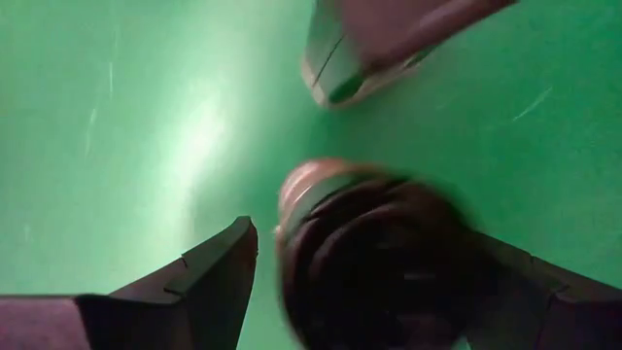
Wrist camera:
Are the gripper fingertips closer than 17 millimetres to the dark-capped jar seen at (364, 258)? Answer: no
